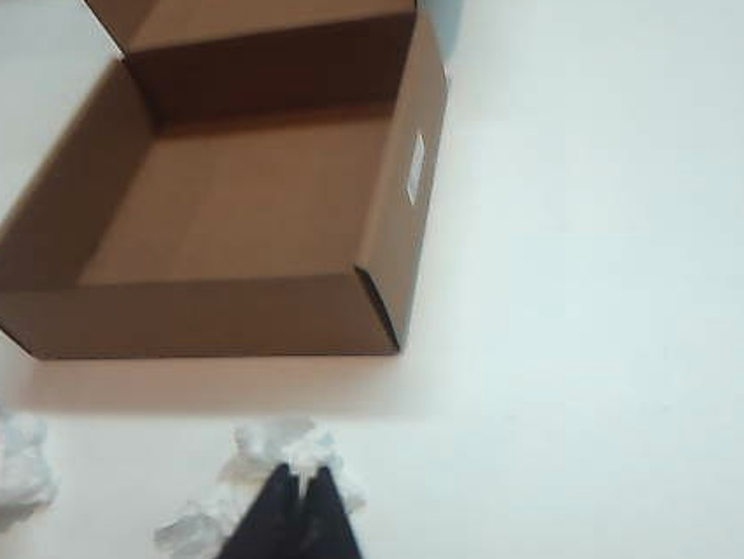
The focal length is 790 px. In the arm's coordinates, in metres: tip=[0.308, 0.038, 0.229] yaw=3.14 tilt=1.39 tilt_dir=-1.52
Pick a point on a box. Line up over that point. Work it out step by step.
Box: at (226, 204)
Going straight down, the gripper lands: below the picture
Offset right in the picture ≈ -0.141 m
Offset up in the picture ≈ 0.289 m
Picture right, in the arm's axes = (cos(yaw), sin(yaw)) = (cos(3.14), sin(3.14)) = (-1.000, 0.002)
Picture up, in the arm's axes = (-sin(yaw), cos(yaw)) = (-0.002, -1.000)
Move = offset right × picture right + offset up × picture up = -0.141 × (-1.000, 0.002) + 0.289 × (-0.002, -1.000) = (0.140, -0.289) m
New position = tip + move = (0.308, 0.038) + (0.140, -0.289) = (0.448, -0.251) m
Length of the move = √(0.140² + (-0.289)²) = 0.321 m
Lined up before moving (within 0.02 m)? 0.321 ≥ 0.02, so no
